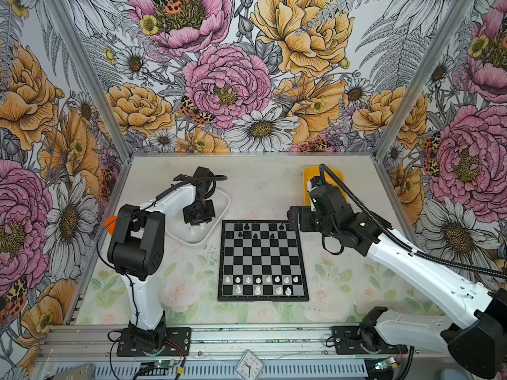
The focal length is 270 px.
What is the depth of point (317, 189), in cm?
62.1
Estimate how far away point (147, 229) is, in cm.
51.8
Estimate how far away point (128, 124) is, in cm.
116.0
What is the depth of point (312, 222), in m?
0.679
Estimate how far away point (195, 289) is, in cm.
85.3
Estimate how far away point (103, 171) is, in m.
1.087
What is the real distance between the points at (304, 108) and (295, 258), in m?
0.606
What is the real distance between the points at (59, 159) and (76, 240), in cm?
28.2
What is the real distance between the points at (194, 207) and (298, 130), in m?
0.636
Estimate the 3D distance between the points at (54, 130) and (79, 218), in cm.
30.9
